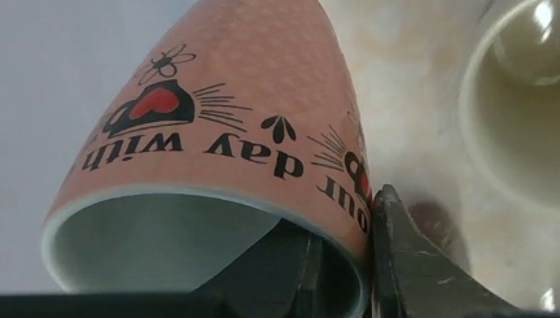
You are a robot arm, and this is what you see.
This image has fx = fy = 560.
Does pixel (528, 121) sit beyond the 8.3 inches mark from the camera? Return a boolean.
True
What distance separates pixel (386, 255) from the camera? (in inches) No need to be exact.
4 inches.
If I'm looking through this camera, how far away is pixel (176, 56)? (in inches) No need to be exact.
5 inches.
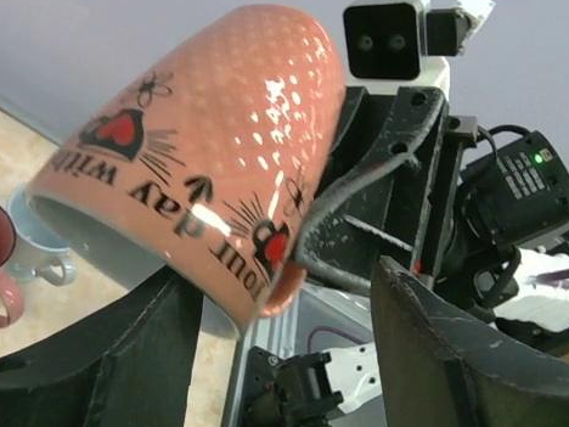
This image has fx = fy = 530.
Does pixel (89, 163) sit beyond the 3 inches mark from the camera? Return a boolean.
True
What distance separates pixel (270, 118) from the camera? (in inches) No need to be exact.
5 inches.
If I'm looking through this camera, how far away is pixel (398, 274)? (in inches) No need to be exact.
5 inches.
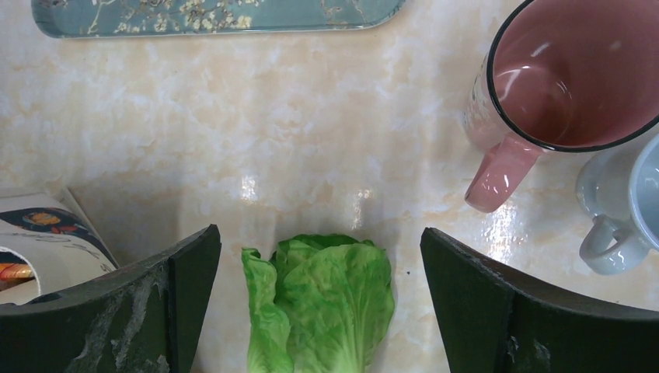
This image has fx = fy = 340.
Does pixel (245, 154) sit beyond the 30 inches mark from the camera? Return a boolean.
False
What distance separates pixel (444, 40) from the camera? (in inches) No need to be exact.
12 inches.
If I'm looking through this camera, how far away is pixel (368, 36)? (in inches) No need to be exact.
12 inches.
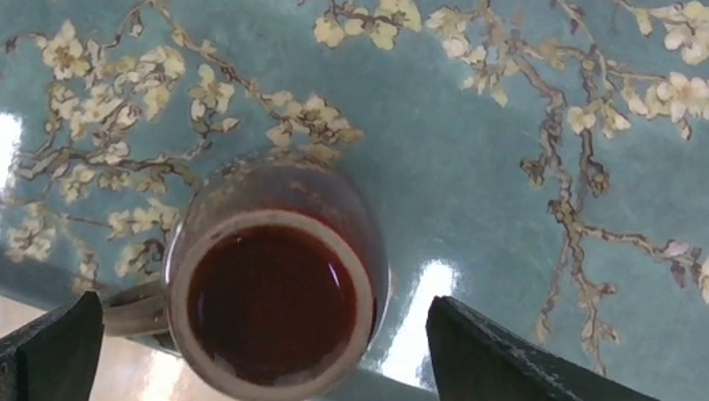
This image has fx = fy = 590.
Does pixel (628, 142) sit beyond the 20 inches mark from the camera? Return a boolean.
False
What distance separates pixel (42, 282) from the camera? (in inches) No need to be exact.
8 inches.
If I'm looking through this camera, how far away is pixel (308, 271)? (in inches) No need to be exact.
5 inches.
